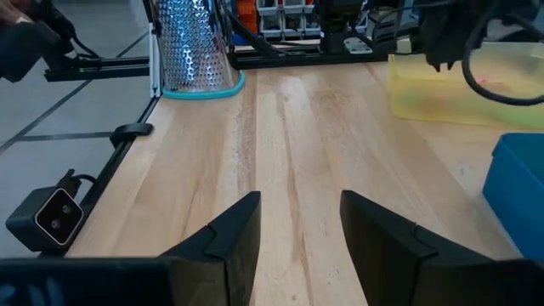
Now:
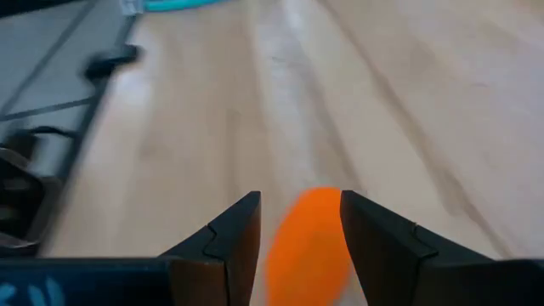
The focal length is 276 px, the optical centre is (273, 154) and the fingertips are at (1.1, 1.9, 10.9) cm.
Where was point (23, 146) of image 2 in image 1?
[73, 186]
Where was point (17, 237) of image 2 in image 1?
[56, 240]
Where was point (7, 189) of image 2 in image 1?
[62, 210]
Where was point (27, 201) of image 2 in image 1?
[67, 219]
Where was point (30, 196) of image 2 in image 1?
[69, 217]
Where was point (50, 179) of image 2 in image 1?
[82, 209]
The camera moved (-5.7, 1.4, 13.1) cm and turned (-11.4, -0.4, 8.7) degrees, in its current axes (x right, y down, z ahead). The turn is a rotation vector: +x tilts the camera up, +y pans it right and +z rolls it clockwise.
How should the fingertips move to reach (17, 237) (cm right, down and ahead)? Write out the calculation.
Same point in image 1: (56, 240)
Lens distortion: small
With the camera's turn undone = (56, 240) rotated by (11.4, 0.4, -8.7) degrees = (81, 212)
Shift in x = 81 − 17 = 64 px
Pixels from centre = 81 − 273 = -192 px
Depth = (focal length × move right − pixels from centre × move ahead) ÷ shift = (276 × (-5.7) − (-192) × 13.1) ÷ 64 = (-1573.2 − (-2515.2)) ÷ 64 = 942 ÷ 64 = 14.7 cm
Right of the camera ≈ -13.8 cm
Down from the camera ≈ 4.5 cm
Offset = (right, down, depth) − fingertips = (-13.8, 4.5, 14.7) − (1.1, 1.9, 10.9) = (-14.9, 2.6, 3.8) cm
If I closed now, would that point be between the fingertips? no
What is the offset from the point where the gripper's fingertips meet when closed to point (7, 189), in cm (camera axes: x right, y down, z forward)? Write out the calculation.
Same point in image 1: (62, 210)
Lens distortion: small
With the camera's turn undone = (62, 210) rotated by (11.4, 0.4, -8.7) degrees = (78, 184)
Shift in x = 78 − 7 = 71 px
Pixels from centre = 78 − 273 = -195 px
Depth = (focal length × move right − pixels from centre × move ahead) ÷ shift = (276 × (-5.7) − (-195) × 13.1) ÷ 71 = (-1573.2 − (-2554.5)) ÷ 71 = 981.3 ÷ 71 = 13.8 cm
Right of the camera ≈ -13.5 cm
Down from the camera ≈ 1.7 cm
Offset = (right, down, depth) − fingertips = (-13.5, 1.7, 13.8) − (1.1, 1.9, 10.9) = (-14.6, -0.2, 2.9) cm
If I closed now, would that point be between the fingertips? no
